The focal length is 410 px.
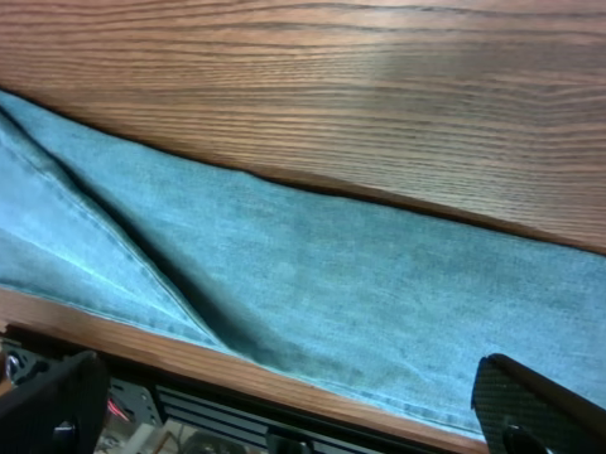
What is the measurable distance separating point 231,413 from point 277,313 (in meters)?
0.14

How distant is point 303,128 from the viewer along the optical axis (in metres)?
0.24

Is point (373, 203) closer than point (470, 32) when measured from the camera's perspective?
No

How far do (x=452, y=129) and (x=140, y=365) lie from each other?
0.40 m

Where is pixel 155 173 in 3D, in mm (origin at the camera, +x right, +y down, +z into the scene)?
(-106, -39, 292)

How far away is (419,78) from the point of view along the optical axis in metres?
0.21

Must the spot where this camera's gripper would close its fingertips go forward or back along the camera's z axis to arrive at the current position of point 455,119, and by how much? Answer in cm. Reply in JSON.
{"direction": "forward", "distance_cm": 11.8}

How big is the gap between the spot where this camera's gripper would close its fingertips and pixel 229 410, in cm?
34.4

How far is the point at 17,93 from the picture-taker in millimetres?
308

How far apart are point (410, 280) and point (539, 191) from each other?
0.305 feet

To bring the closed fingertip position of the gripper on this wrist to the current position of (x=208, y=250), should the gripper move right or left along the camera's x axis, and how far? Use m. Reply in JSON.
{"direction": "left", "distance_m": 0.070}

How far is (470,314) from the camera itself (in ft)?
0.88

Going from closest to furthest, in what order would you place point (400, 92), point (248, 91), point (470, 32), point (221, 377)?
point (470, 32) < point (400, 92) < point (248, 91) < point (221, 377)

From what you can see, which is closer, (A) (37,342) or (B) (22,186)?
(B) (22,186)

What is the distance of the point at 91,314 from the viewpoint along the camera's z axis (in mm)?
431

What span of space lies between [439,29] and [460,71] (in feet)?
0.07

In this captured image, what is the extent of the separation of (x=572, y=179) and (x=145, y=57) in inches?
9.98

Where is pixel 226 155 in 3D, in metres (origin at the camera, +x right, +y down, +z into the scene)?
(-0.051, -0.047, 0.271)

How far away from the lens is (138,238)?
33.5cm

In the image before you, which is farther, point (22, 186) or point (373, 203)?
point (22, 186)

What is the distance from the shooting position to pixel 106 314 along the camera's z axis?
1.352ft

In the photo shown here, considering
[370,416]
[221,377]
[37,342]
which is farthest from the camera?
[37,342]

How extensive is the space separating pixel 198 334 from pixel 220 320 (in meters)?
0.04

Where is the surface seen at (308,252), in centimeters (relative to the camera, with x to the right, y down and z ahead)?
(0.4, 1.8, 28.6)

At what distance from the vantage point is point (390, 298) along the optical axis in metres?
0.28

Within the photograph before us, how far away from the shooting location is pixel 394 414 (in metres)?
0.34

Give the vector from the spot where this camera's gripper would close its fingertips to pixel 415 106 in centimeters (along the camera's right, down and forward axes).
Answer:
(6.2, -9.8, 12.1)
